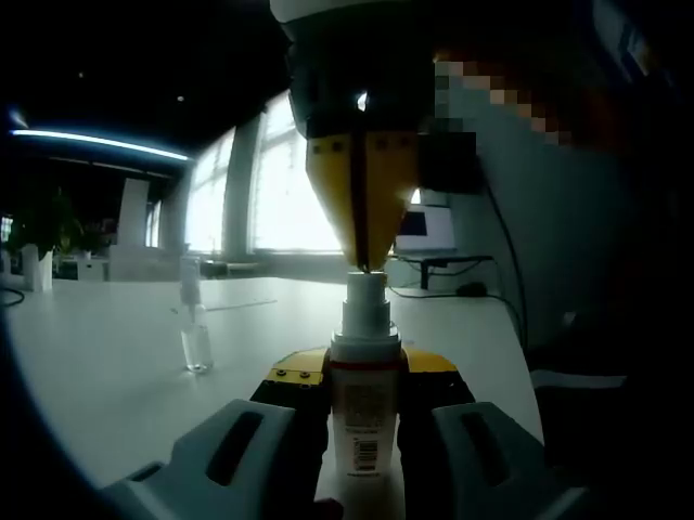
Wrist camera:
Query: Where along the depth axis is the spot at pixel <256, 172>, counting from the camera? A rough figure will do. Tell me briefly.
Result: The spot at pixel <256, 172> sits about 8 ft away.
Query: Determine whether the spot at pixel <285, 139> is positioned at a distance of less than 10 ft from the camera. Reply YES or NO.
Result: YES
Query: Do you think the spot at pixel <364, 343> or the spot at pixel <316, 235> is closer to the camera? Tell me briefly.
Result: The spot at pixel <364, 343>.
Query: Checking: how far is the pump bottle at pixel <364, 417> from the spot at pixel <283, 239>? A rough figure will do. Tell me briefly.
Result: Somewhere around 7 ft.
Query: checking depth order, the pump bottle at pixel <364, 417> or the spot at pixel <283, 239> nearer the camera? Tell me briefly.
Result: Looks like the pump bottle at pixel <364, 417>.
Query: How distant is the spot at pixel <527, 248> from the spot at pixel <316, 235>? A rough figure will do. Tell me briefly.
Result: Just about 5 ft.
